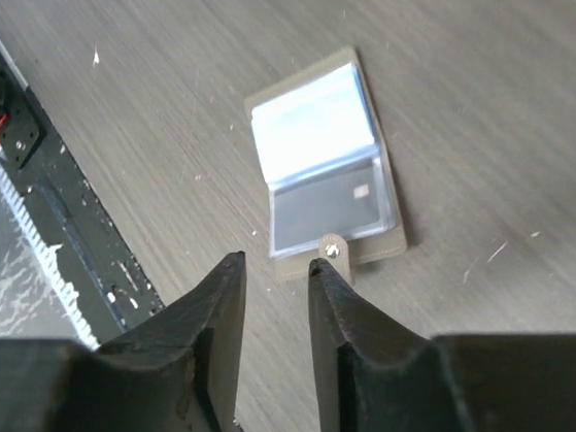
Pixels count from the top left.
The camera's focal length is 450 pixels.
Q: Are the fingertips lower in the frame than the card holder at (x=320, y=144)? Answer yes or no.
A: Yes
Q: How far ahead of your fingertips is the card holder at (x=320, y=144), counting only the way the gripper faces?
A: 17.3 centimeters
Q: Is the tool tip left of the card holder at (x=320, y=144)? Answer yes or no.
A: Yes
